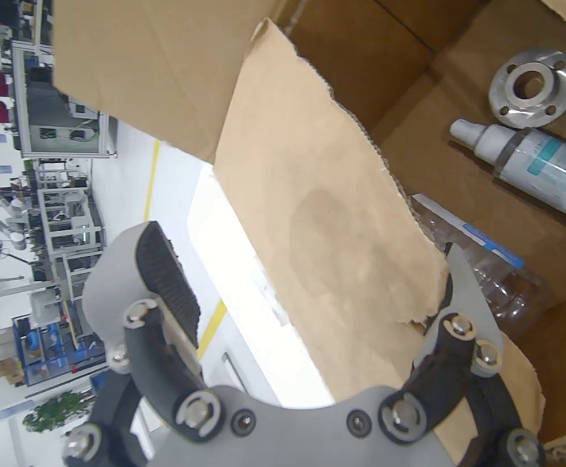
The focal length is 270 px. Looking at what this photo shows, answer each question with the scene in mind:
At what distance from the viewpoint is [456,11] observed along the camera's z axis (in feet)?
0.62

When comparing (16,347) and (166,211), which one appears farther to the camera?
(16,347)

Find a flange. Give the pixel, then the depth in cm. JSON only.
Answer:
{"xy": [533, 87], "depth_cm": 17.0}

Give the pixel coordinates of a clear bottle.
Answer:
(496,275)

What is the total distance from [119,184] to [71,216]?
1854mm

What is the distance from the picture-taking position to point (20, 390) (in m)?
4.31

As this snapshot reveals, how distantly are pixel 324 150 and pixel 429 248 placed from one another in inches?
2.49

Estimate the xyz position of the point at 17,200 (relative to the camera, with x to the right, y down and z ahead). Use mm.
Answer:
(-4169, -512, 4296)

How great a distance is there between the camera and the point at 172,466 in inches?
2.09

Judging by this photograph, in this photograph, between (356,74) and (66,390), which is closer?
(356,74)

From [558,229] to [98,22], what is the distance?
33.7 centimetres

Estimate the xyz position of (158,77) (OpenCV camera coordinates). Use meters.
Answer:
(-0.079, -0.099, 0.173)

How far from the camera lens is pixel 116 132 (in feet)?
9.79

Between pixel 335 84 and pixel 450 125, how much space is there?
0.11 meters

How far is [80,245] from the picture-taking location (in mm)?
4340

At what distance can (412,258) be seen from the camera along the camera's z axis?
96 millimetres

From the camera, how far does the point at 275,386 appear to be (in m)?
0.50

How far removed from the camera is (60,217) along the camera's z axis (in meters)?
4.31

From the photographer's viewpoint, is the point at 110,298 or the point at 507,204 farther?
the point at 507,204
